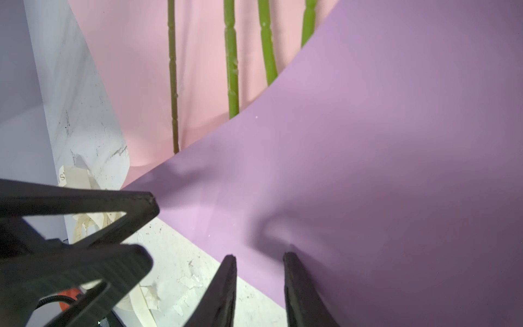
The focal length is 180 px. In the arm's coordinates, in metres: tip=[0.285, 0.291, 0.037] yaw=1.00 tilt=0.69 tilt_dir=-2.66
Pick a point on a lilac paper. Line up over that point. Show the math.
Lilac paper: at (364, 170)
Going straight down, the gripper lands at: (269, 249)
Error right in the image ≈ 0.044 m
Error up in the image ≈ 0.048 m
Image right, in the arm's axes = (cos(yaw), sin(yaw)) = (cos(1.00), sin(1.00)) = (0.540, 0.841)
Image up, in the arm's axes = (-sin(yaw), cos(yaw)) = (-0.841, 0.540)
Move = error right × image right + error up × image up = 0.044 × (0.540, 0.841) + 0.048 × (-0.841, 0.540) = (-0.017, 0.063) m
Target = tip + move = (0.285, 0.291) + (-0.017, 0.063) = (0.268, 0.354) m
Length of the move = √((-0.017)² + 0.063²) = 0.065 m
Lined up already (within 0.02 m)? 0.065 ≥ 0.02, so no
